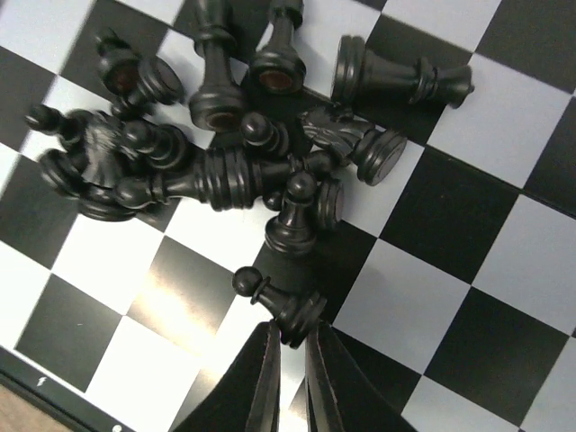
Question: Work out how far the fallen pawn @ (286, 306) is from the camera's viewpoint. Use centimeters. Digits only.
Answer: 9.1

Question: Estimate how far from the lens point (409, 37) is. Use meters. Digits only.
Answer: 0.110

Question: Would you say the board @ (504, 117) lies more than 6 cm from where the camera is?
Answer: yes

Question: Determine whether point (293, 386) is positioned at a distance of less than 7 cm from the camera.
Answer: no

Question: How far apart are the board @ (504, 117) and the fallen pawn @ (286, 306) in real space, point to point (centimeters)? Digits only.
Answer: 8.7

